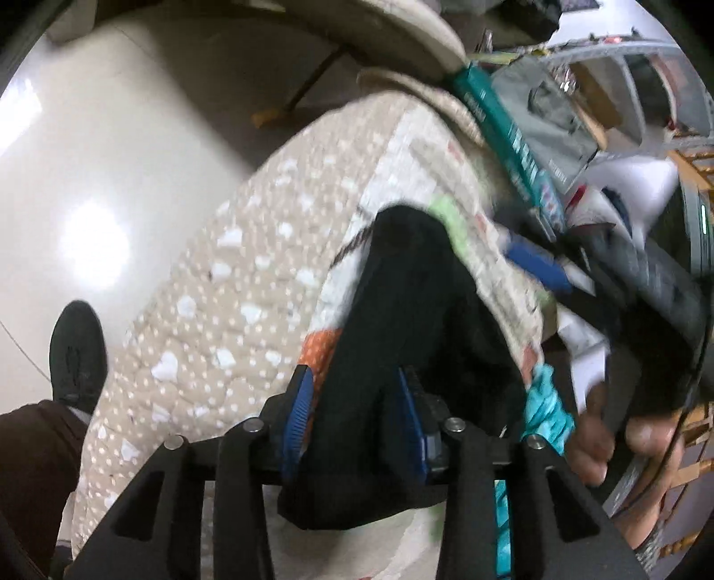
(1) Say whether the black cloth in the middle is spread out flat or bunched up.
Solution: Bunched up
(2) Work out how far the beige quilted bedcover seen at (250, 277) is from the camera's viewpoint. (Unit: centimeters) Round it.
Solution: 16 centimeters
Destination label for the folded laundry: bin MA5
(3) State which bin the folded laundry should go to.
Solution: Bin MA5
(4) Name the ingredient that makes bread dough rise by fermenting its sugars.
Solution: Yeast
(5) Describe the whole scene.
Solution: A black cloth lies on a beige quilted bedcover with a pattern of white hearts, framed by dark gripper jaws with blue pads. A shiny pale floor and someone's dark shoe are on the left. Assorted belongings, including a teal box and a turquoise cloth, are on the right, where a hand is also visible.
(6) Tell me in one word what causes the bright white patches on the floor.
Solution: Reflection
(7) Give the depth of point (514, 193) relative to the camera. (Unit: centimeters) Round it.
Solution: 50 centimeters
